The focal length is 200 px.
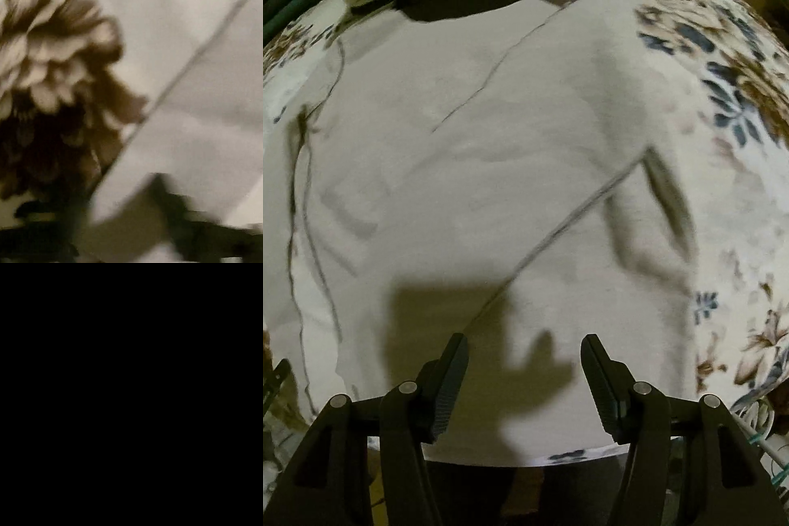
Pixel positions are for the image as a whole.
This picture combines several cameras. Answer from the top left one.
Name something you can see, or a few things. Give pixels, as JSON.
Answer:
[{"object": "cover", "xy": [39, 60]}]

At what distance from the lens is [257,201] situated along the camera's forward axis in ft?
0.335

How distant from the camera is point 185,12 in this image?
3.83 inches

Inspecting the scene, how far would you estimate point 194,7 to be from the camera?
0.317ft

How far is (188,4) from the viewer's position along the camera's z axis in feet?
0.315

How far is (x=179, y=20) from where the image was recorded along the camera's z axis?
9.9 centimetres
